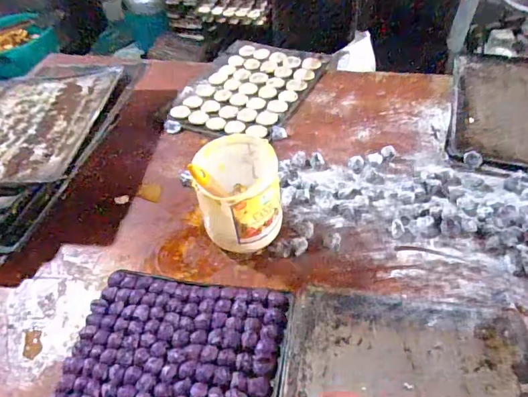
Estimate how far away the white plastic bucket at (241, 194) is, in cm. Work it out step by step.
Edge pixels: (235, 133), (235, 253)
True span ≈ 21.6 cm
Apparent span = 253 - 133 = 120 px
Focal length ≈ 430 px
Depth = focal length * true span / apparent span = 430 * 21.6 / 120 = 77.4 cm
